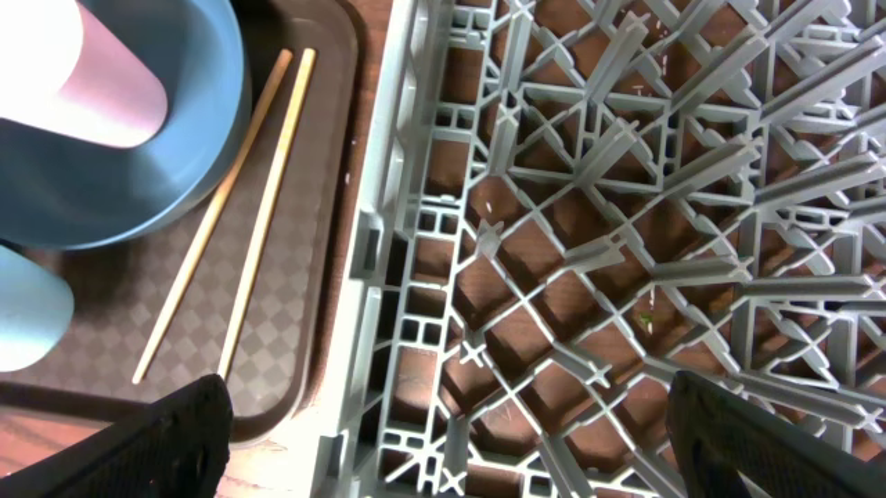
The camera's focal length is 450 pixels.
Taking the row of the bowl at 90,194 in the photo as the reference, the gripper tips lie below it.
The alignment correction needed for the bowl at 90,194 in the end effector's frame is 9 inches to the left and 1 inch down.
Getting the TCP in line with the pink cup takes 7 inches to the left and 2 inches up.
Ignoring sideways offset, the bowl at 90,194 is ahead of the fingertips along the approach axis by 9 inches.
